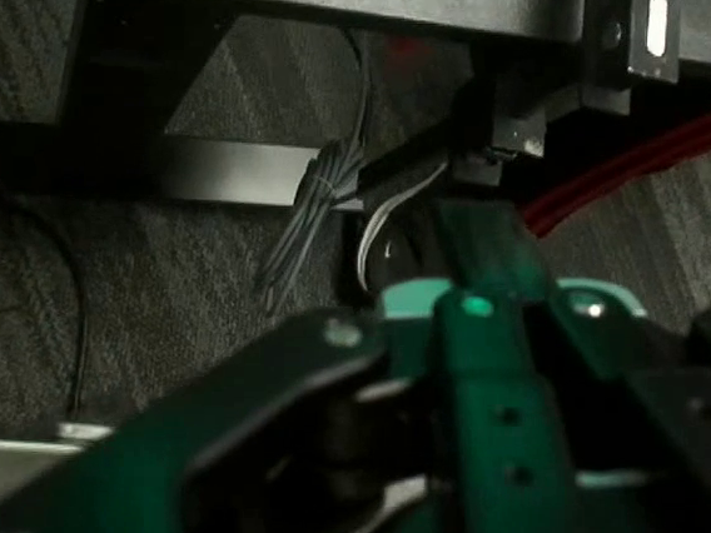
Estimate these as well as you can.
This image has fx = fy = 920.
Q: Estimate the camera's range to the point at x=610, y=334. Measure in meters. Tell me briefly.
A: The depth of the point at x=610, y=334 is 0.121 meters.
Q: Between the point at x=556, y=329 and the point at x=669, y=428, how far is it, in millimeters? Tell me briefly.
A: From the point at x=669, y=428 to the point at x=556, y=329 it is 32 millimeters.
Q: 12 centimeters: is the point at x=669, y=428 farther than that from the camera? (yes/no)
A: No.
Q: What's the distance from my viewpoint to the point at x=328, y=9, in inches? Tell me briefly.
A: Along the camera's viewing axis, the point at x=328, y=9 is 12.4 inches out.
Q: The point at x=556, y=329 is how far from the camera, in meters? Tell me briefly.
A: The point at x=556, y=329 has a depth from the camera of 0.125 meters.
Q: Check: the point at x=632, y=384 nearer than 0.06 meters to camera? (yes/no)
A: No.
